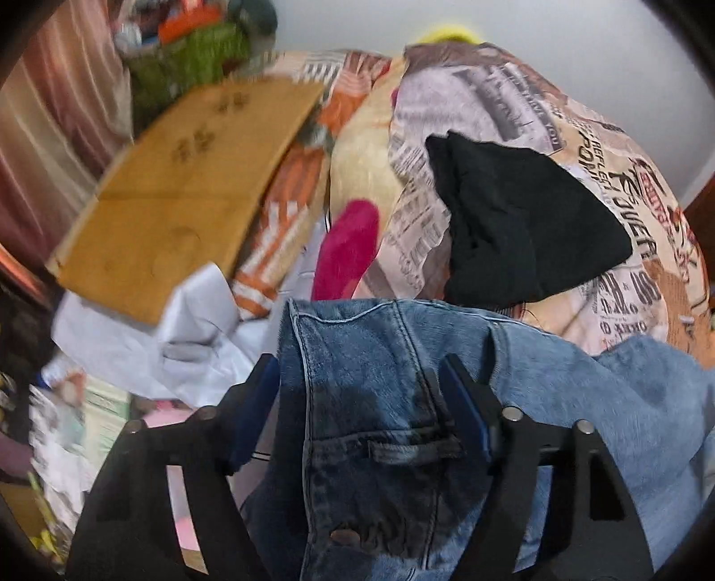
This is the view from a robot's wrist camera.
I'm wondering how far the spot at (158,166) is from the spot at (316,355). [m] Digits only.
0.395

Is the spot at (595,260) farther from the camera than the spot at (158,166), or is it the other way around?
spot at (158,166)

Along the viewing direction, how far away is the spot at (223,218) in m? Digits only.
0.266

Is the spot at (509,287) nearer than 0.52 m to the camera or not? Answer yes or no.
Yes

